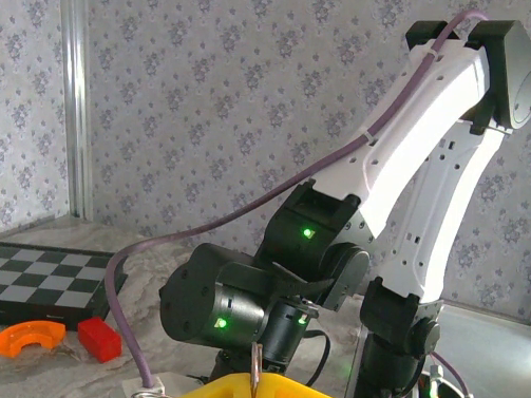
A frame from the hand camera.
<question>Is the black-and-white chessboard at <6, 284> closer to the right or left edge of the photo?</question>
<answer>left</answer>
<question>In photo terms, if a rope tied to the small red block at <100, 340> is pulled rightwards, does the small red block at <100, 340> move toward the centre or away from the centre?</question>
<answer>toward the centre</answer>
